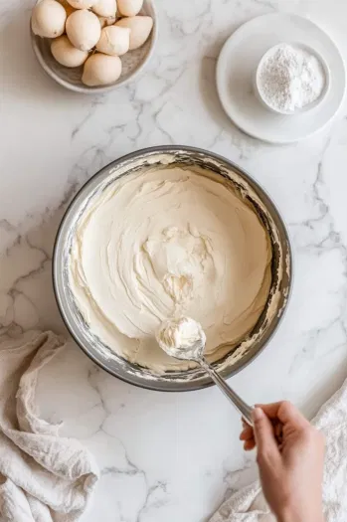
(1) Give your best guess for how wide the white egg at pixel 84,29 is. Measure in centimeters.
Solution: 4.4 centimeters
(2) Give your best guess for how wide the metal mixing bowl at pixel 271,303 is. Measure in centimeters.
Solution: 26.1 centimeters
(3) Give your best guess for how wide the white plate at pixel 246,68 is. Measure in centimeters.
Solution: 14.9 centimeters
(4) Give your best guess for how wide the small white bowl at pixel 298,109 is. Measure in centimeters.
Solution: 8.6 centimeters
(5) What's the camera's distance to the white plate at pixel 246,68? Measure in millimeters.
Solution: 1193 millimeters
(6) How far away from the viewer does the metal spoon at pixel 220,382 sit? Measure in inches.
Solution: 43.0 inches
